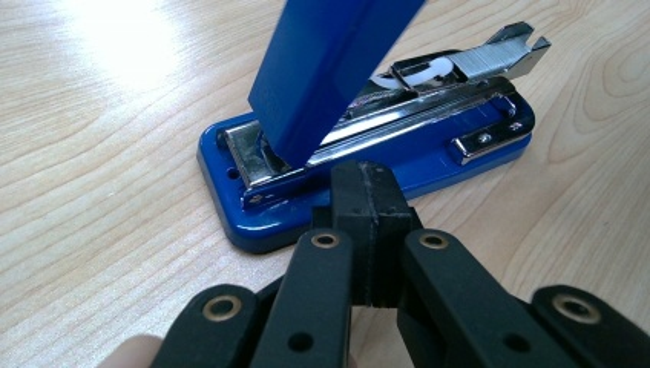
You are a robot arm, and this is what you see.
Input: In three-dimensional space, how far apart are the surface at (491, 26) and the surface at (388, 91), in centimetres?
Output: Around 13.3 cm.
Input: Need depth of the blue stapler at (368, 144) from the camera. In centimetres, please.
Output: The depth is 11.0 cm.
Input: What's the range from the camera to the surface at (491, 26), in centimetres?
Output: Close to 20.3 cm.
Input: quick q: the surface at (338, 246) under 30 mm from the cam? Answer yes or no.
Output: no
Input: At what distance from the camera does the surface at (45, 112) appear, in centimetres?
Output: Estimated at 12.4 cm.
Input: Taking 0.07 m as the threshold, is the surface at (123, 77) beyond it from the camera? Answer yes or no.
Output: yes
